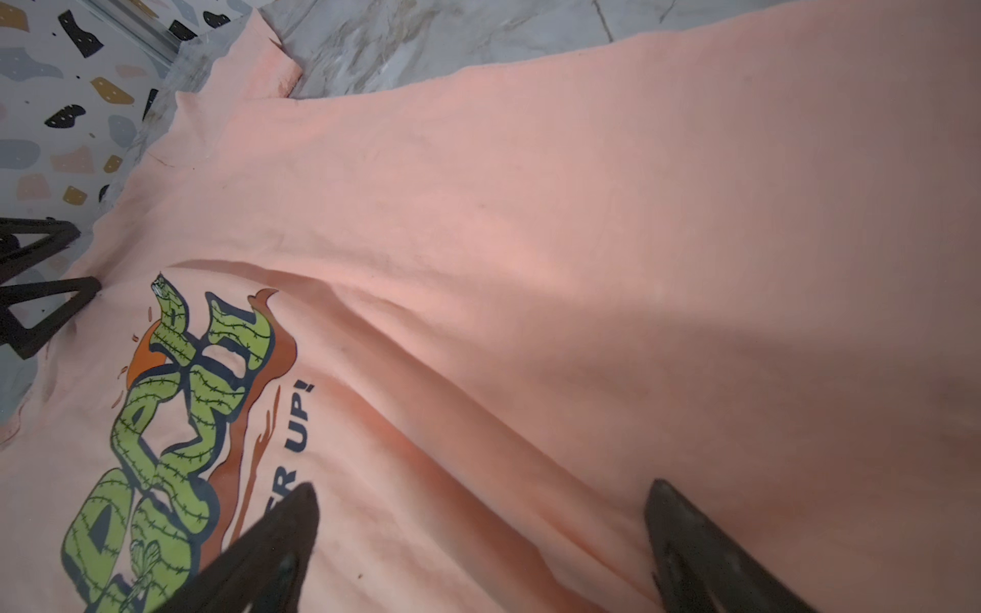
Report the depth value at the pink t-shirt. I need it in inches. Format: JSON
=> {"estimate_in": 4.2}
